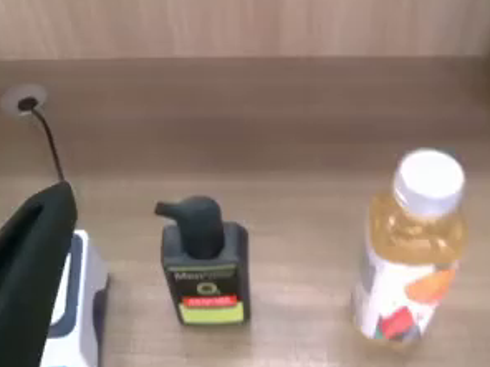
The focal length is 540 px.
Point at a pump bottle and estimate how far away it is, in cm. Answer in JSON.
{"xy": [204, 268], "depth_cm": 40.9}
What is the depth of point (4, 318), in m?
0.088
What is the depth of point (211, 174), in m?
0.602
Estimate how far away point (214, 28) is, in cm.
69.4
